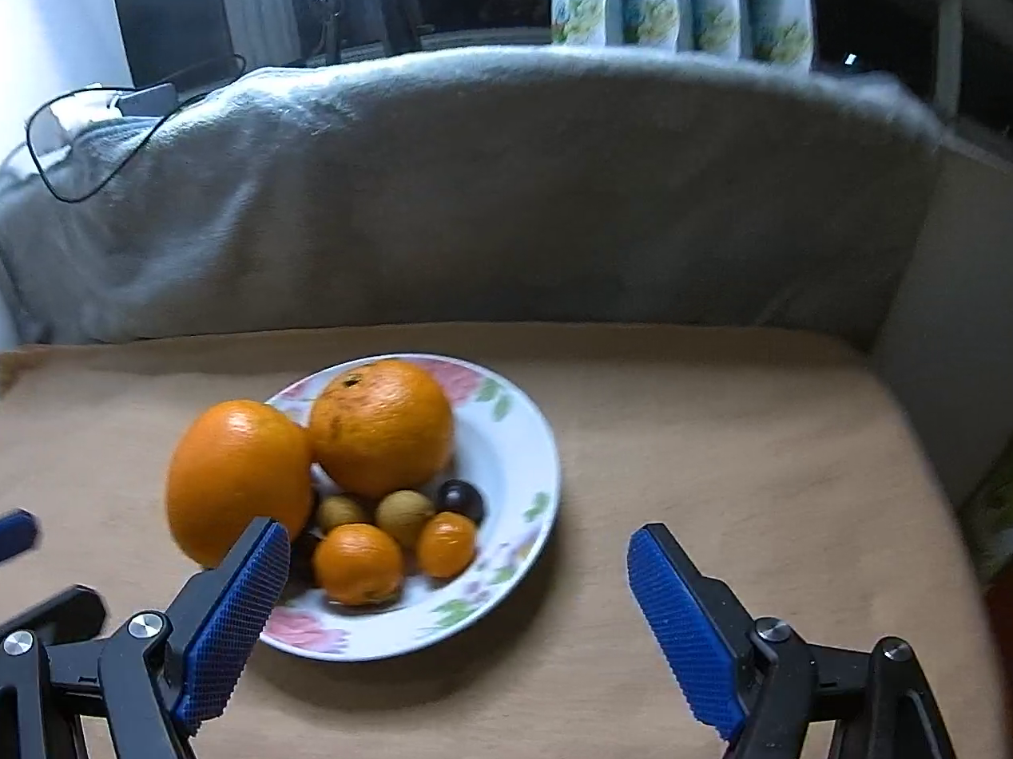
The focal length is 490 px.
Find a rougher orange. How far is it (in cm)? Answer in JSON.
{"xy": [382, 428], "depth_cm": 21.5}
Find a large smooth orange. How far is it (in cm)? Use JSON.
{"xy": [240, 478], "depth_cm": 17.6}
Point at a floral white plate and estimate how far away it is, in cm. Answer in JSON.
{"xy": [516, 442], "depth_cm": 24.1}
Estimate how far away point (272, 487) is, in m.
0.182
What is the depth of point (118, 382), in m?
0.363
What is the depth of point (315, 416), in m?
0.231
